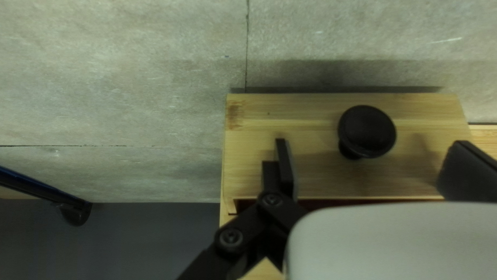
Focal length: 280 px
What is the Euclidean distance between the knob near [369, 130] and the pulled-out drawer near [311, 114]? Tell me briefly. Best guess: 3.6 cm.
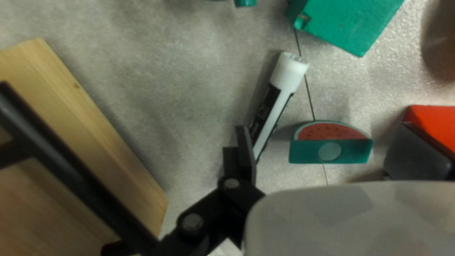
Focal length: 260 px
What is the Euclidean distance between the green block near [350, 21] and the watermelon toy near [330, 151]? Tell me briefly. Best guess: 8.2 cm.
